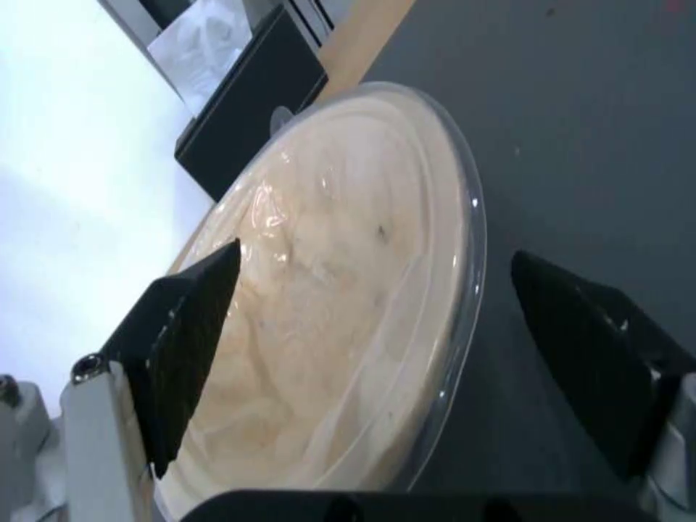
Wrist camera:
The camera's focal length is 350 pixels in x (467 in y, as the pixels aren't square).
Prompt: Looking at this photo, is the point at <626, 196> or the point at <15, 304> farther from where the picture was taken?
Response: I'd go with the point at <15, 304>.

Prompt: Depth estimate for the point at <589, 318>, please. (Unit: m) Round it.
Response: 0.09 m or so.

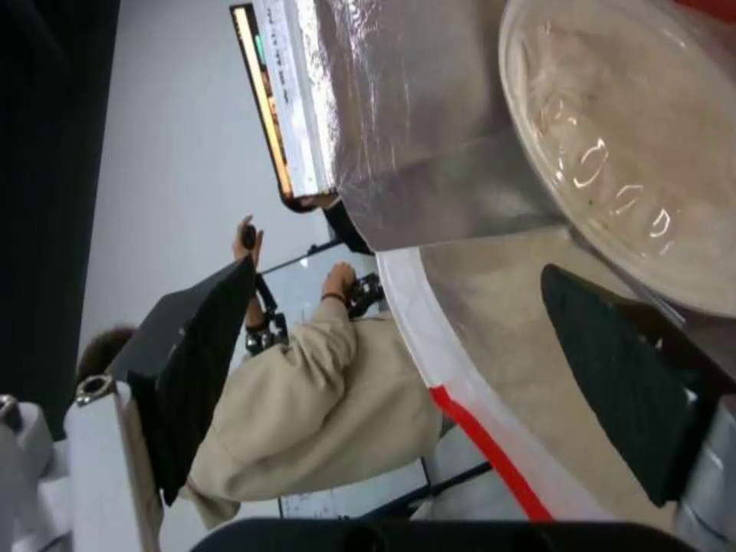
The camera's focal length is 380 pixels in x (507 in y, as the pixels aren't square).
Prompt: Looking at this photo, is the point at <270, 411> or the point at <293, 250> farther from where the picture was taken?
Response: I'd go with the point at <293, 250>.

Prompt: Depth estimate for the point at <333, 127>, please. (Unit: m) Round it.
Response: 0.33 m or so.

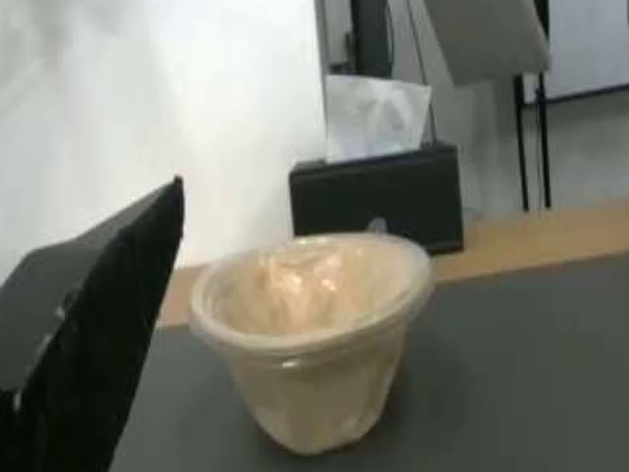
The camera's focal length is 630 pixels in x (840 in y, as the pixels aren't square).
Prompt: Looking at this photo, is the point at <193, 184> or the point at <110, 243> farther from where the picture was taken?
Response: I'd go with the point at <193, 184>.

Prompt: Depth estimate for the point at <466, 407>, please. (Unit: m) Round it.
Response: 0.39 m or so.

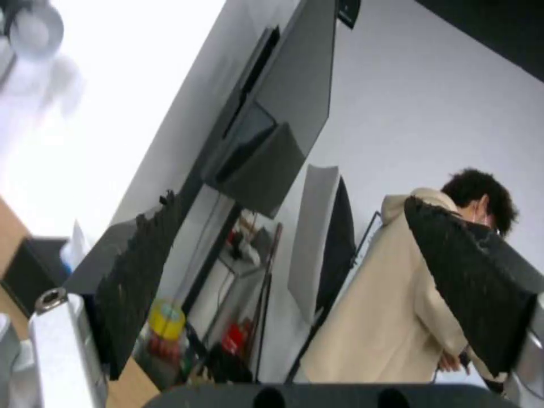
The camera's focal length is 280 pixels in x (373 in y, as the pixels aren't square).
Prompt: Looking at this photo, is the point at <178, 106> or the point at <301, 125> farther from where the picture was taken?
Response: I'd go with the point at <301, 125>.

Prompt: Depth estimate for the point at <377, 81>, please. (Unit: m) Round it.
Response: 2.61 m or so.

